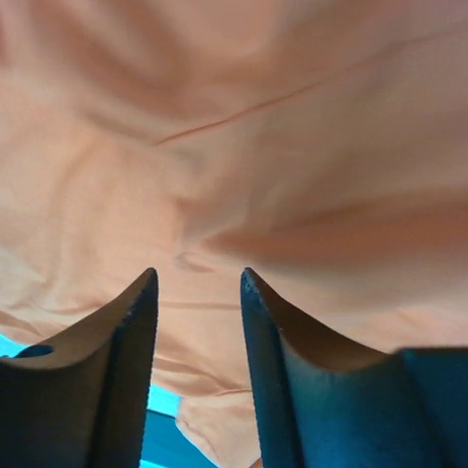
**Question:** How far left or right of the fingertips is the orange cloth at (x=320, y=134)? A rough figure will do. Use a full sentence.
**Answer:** The sideways correction needed to align the end effector with the orange cloth at (x=320, y=134) is 4 cm right.

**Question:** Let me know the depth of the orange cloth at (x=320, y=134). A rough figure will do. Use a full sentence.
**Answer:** From the lens, the orange cloth at (x=320, y=134) is about 14 cm away.

